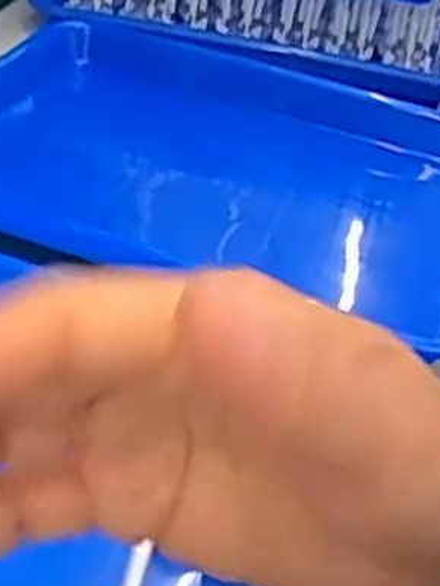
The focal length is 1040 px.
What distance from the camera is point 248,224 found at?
595mm

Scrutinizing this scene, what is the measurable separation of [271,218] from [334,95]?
124 millimetres

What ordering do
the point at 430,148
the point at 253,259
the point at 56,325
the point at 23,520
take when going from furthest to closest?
the point at 430,148 > the point at 253,259 > the point at 23,520 > the point at 56,325

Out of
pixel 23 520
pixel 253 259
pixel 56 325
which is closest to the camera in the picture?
pixel 56 325

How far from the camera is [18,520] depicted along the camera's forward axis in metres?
0.232

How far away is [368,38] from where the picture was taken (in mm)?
766

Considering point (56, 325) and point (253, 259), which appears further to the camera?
point (253, 259)

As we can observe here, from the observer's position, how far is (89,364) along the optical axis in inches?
7.42

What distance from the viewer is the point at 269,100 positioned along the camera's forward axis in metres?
0.700

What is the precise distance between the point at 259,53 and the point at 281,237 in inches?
7.30

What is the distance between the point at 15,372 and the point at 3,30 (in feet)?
2.060

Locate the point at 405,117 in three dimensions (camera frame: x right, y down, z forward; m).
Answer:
(0.122, -0.115, 0.677)

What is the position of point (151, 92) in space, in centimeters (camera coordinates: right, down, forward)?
(-4.8, -14.2, 72.9)

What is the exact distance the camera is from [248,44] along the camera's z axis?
0.736 meters

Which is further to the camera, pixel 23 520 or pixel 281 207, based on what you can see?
pixel 281 207

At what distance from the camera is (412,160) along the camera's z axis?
0.679 metres

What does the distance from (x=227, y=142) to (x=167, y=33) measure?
9.4 cm

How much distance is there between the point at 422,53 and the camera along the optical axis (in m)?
0.770

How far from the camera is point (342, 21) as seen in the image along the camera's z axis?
2.531 ft

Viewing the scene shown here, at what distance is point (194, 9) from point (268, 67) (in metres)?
0.103

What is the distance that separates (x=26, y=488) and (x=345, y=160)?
0.496 metres

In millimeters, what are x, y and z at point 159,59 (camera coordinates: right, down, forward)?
(-43, -165, 724)
